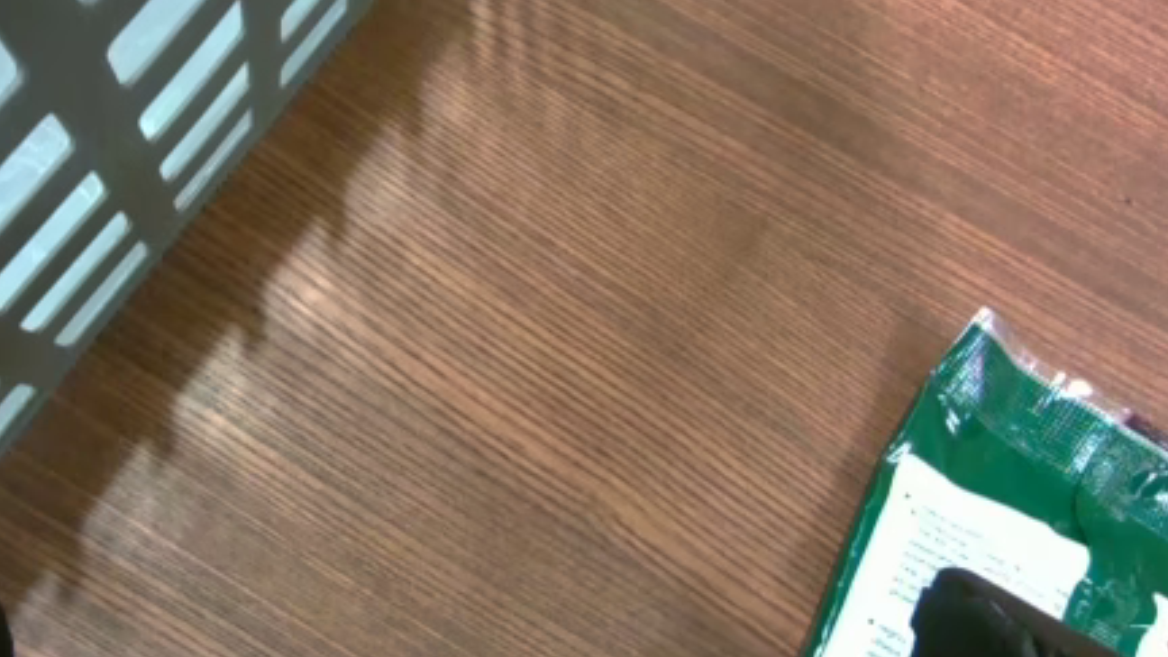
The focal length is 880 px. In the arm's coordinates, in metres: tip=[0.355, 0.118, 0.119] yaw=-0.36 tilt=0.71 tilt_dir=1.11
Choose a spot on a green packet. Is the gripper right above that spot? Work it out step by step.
Green packet: pixel (1039, 490)
Spot straight below the gripper: (421, 573)
Error right in the picture ≈ 0.164 m
Error up in the picture ≈ 0.021 m
Picture right, in the arm's axes = (cos(yaw), sin(yaw)) = (cos(-0.36), sin(-0.36)) = (0.936, -0.352)
Picture up, in the arm's axes = (-sin(yaw), cos(yaw)) = (0.352, 0.936)
Move = error right × picture right + error up × picture up = 0.164 × (0.936, -0.352) + 0.021 × (0.352, 0.936) = (0.161, -0.038) m
Target = tip + move = (0.355, 0.118) + (0.161, -0.038) = (0.516, 0.080) m
Distance to move = √(0.161² + (-0.038)²) = 0.165 m
Lined up (within 0.02 m)? 0.165 ≥ 0.02, so no
